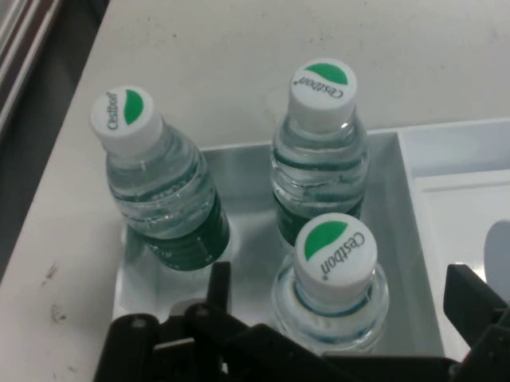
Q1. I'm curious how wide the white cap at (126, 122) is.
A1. 3.0 cm

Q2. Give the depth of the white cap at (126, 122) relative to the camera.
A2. 22.7 cm

